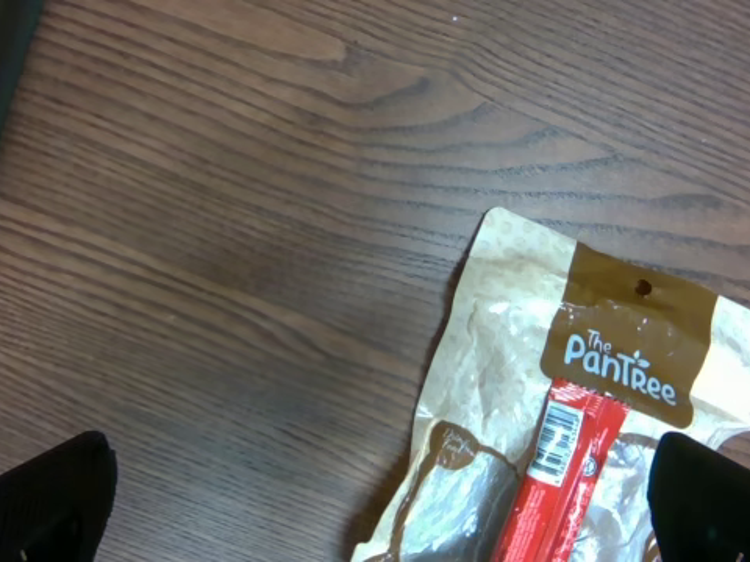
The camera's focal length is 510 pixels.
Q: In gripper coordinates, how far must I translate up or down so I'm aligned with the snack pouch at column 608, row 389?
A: Move the gripper 0.062 m down.
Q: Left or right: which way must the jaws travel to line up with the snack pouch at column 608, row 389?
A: Right, judging by the image.
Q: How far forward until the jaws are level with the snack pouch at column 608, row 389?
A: 0.101 m in the pointing direction.
